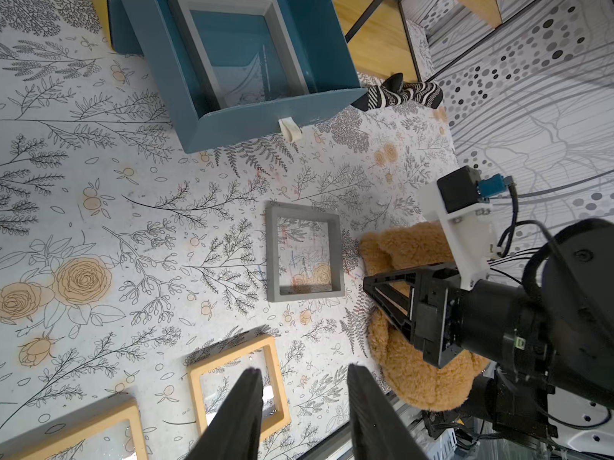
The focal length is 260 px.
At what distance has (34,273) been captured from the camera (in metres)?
0.21

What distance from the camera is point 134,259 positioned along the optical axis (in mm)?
246

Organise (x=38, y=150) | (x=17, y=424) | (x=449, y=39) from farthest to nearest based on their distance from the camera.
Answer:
1. (x=449, y=39)
2. (x=38, y=150)
3. (x=17, y=424)

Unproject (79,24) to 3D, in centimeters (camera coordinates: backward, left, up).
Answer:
(-25.5, 23.0, 19.4)

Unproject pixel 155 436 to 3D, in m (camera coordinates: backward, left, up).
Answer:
(-0.231, 0.139, -0.177)

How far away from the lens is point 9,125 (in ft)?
0.70

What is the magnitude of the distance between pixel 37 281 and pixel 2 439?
106 millimetres

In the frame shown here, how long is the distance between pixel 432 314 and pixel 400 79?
0.49 meters

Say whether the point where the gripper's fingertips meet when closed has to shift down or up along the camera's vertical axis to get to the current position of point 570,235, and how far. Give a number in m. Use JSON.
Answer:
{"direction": "up", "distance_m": 0.048}

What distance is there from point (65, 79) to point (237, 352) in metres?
0.30

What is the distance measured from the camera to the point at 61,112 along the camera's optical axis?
0.770 ft

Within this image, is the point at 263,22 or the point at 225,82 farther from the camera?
the point at 263,22

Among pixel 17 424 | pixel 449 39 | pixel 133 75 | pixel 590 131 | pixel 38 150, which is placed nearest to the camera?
pixel 17 424

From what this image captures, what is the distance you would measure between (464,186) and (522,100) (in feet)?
2.00

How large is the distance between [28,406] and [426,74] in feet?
2.85

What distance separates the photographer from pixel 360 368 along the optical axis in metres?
0.09

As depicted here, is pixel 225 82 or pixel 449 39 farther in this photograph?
pixel 449 39

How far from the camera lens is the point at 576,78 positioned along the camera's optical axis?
0.55 m

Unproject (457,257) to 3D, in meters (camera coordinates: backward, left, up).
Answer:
(-0.221, -0.127, -0.022)

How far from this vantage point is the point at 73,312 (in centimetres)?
21.5

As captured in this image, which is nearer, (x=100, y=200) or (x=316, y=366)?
(x=100, y=200)

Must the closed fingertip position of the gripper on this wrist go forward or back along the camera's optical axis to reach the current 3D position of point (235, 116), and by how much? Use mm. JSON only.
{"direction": "forward", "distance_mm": 100}

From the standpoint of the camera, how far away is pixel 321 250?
376 mm

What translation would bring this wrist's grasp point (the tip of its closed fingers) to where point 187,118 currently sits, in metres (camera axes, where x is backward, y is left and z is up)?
(-0.094, 0.087, 0.128)

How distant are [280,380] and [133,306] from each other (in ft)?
0.56

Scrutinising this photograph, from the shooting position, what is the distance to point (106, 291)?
23.0 cm

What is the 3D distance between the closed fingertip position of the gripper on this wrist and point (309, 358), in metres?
0.26
